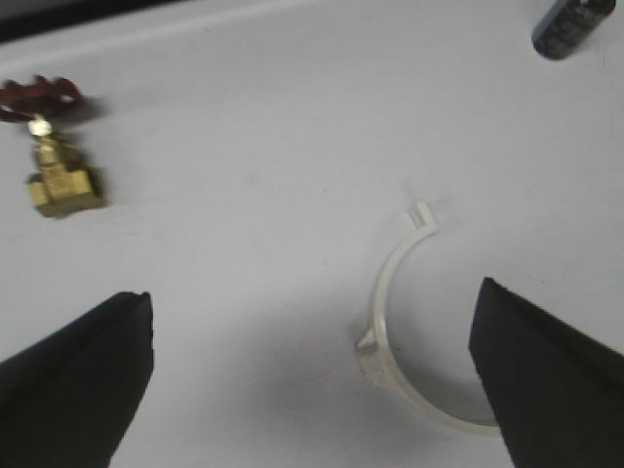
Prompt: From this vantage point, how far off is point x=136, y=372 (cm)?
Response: Looks like 9.4 cm.

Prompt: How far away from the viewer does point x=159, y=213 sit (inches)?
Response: About 11.5 in from the camera.

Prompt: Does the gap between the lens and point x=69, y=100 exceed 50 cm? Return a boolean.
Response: False

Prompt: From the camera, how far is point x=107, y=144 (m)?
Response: Around 0.302 m.

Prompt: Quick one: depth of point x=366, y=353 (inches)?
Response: I'd say 10.3 in.

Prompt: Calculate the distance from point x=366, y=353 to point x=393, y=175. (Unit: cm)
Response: 11.1 cm

